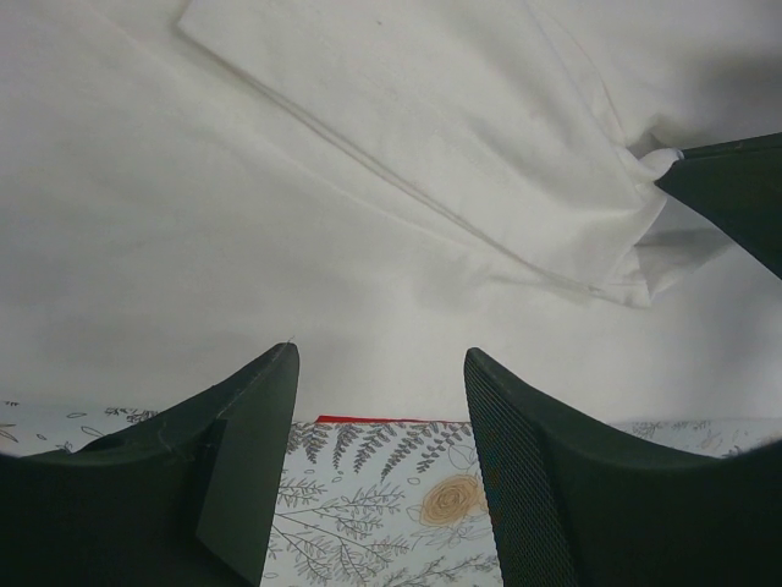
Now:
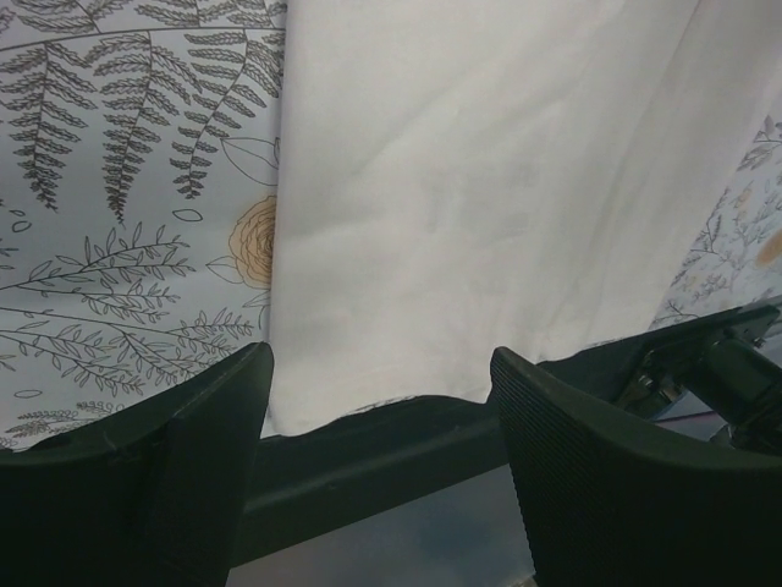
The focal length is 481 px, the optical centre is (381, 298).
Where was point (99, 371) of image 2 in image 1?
[314, 566]
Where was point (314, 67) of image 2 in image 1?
hidden
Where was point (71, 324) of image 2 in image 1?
[321, 535]
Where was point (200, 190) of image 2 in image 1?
[427, 469]
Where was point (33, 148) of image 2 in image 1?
[368, 443]
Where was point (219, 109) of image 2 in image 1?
[456, 431]
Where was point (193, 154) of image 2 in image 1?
[433, 451]
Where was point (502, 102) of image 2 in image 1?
hidden
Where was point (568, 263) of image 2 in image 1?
hidden
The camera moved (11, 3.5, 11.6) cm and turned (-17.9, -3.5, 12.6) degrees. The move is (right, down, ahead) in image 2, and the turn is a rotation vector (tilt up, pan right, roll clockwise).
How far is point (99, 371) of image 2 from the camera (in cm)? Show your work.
In image 1: (314, 566)
Lens distortion: small
With the camera's turn undone = (314, 566) rotated by (17.9, 3.5, -12.6) degrees = (387, 398)
Disparity in x = 387 - 99 = 288 px
Pixels from centre = 387 - 381 = 6 px
Depth = (focal length · move right - pixels from centre · move ahead) / disparity = (481 · 11 - 6 · 11.6) / 288 = (5291 - 69.6) / 288 = 5221.4 / 288 = 18.1 cm
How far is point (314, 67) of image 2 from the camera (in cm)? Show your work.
In image 1: hidden, so can't triangulate
Depth by eye ≈ 14.7 cm
